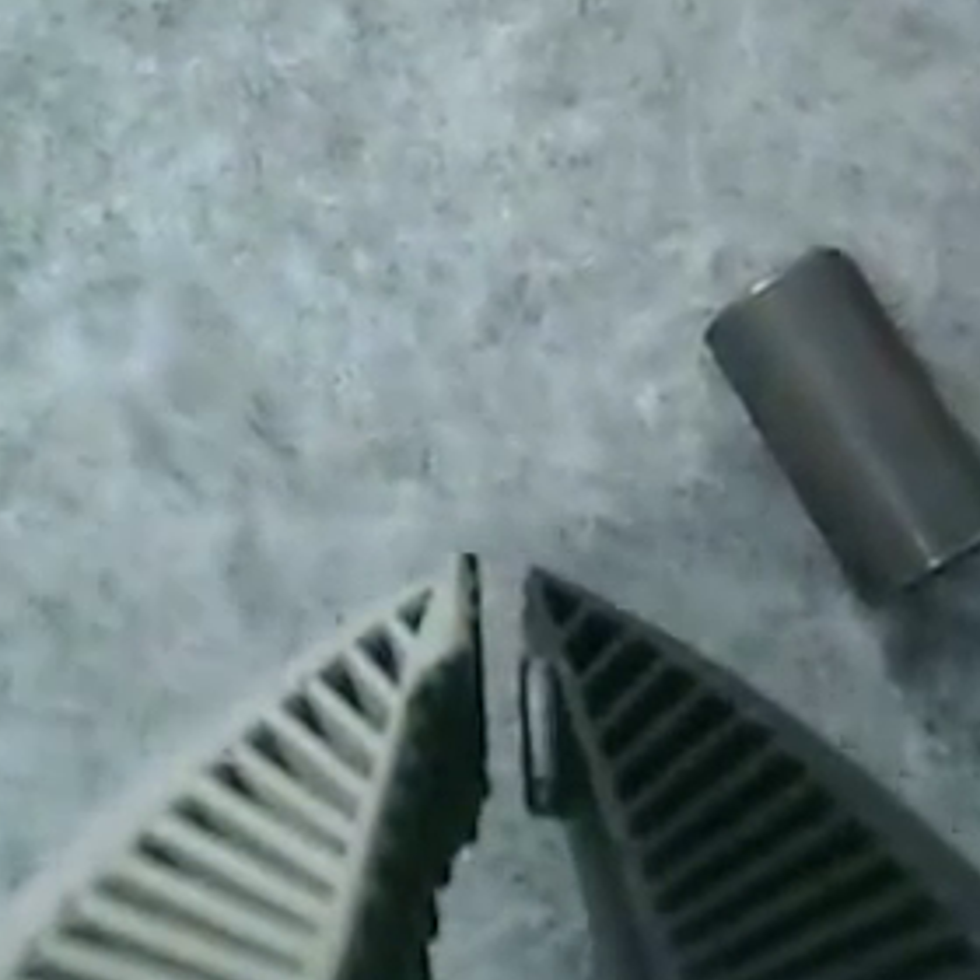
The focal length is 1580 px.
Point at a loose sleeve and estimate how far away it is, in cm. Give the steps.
Pixel: (859, 421)
Opposite edges: (767, 281), (947, 565)
Apparent size = √((947 - 767)² + (565 - 281)²) = 336 px
Physical size ≈ 3.4 cm
Distance = focal length × physical size / apparent size = 1580 × 3.4 / 336 = 16.0 cm
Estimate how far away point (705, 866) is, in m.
0.096
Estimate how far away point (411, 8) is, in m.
0.182
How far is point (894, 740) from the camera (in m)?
0.164
